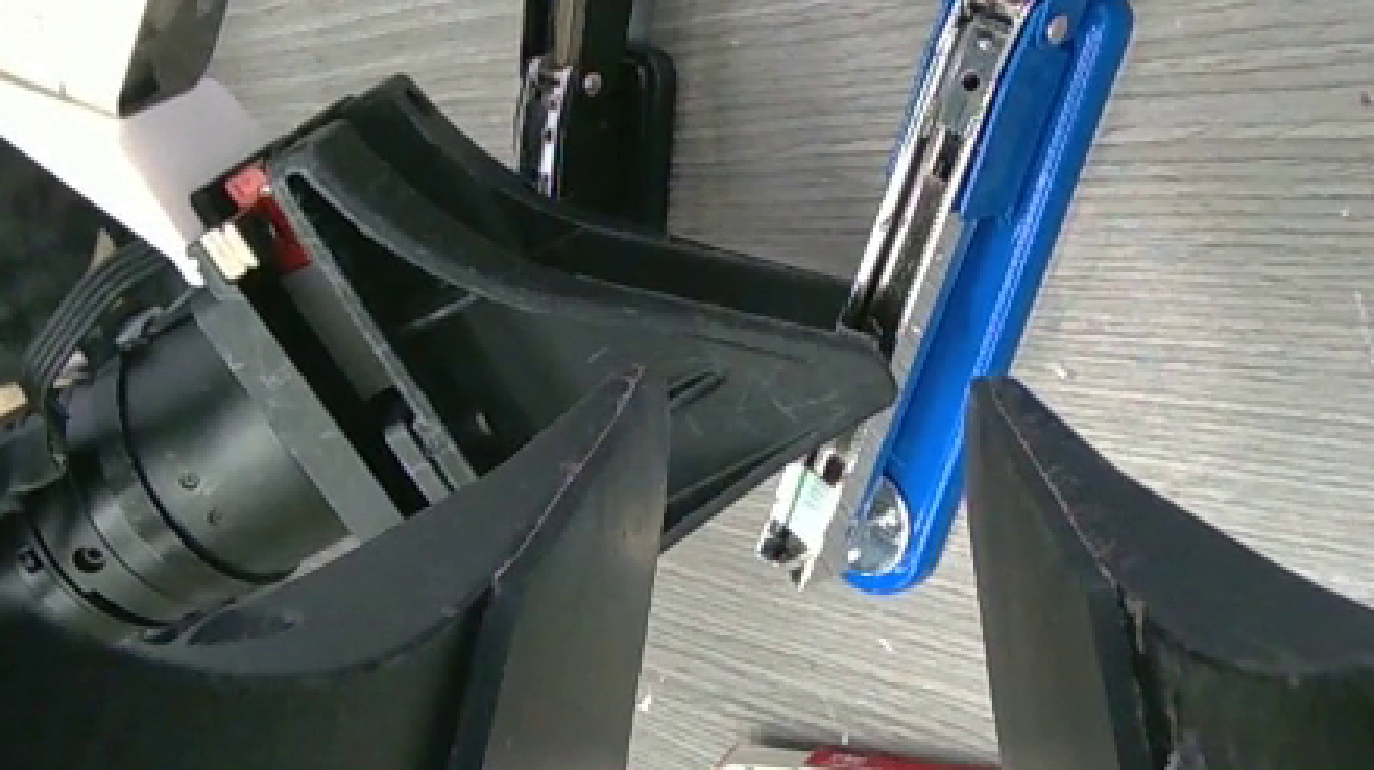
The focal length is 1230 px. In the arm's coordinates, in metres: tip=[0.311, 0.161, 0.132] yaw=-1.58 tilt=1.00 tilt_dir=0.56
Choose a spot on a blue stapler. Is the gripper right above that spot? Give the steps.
Blue stapler: at (1025, 51)
Where the gripper would land: (1216, 301)
Offset right in the picture ≈ -0.025 m
Offset up in the picture ≈ 0.048 m
Picture right, in the arm's axes = (cos(yaw), sin(yaw)) = (cos(-1.58), sin(-1.58)) = (-0.009, -1.000)
Picture up, in the arm's axes = (-sin(yaw), cos(yaw)) = (1.000, -0.009)
Move = offset right × picture right + offset up × picture up = -0.025 × (-0.009, -1.000) + 0.048 × (1.000, -0.009) = (0.048, 0.025) m
New position = tip + move = (0.311, 0.161) + (0.048, 0.025) = (0.359, 0.186) m
Distance to move = √(0.048² + 0.025²) = 0.054 m
Lined up (within 0.02 m)? 0.054 ≥ 0.02, so no
